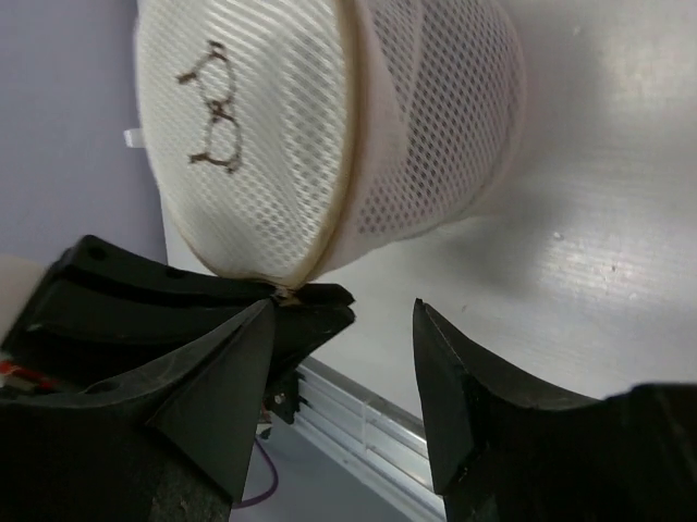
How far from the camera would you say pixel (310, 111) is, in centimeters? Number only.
14.1
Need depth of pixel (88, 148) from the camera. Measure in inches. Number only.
23.5
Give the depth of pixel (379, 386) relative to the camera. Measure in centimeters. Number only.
37.9
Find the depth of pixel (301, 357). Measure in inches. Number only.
8.0
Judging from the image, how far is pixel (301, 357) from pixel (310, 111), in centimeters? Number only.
11.5
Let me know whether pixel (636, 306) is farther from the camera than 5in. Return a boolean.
True
